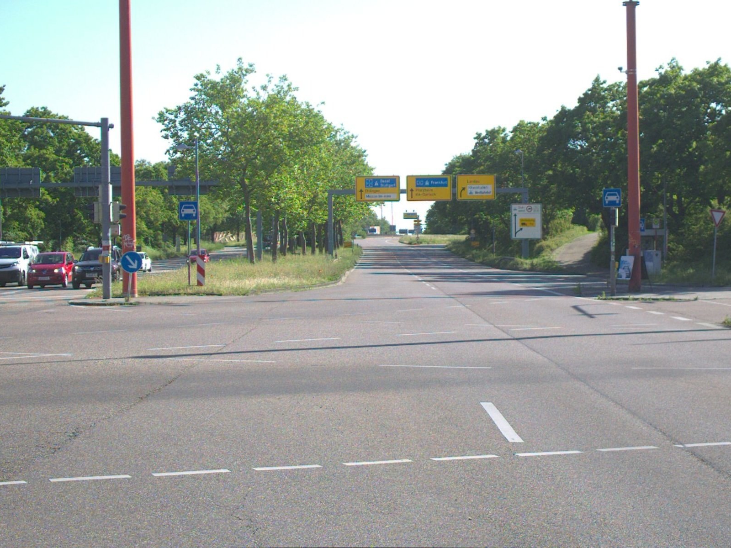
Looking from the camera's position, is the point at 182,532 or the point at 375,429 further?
the point at 375,429

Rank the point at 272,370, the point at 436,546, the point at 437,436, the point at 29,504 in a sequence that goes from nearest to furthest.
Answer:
the point at 436,546, the point at 29,504, the point at 437,436, the point at 272,370

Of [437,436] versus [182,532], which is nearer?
[182,532]

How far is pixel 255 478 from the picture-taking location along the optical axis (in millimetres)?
10699

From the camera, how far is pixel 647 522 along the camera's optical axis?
9.10 meters

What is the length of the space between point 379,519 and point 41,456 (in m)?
3.65

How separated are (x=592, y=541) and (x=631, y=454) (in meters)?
3.75

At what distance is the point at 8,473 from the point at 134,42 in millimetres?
38083

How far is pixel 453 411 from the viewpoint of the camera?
1494 centimetres

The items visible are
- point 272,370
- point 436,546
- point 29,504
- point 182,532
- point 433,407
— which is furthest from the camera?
point 272,370

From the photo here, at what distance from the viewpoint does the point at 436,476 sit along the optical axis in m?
10.9

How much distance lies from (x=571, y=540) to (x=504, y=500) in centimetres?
133

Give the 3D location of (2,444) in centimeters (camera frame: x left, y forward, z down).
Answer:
(289, 1245, 135)

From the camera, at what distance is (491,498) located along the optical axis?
9862mm

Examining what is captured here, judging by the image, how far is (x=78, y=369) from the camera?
19.6 m

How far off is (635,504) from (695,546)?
4.26 ft

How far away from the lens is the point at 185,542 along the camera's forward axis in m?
8.42

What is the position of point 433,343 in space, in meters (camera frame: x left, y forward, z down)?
(-1.10, 25.22, 1.11)

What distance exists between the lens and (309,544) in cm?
840

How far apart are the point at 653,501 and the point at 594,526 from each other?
3.45ft

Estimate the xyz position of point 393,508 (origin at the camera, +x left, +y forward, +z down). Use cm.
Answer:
(-17, 962, 143)

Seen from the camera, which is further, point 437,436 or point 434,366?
point 434,366

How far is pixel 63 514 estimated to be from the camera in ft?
30.5
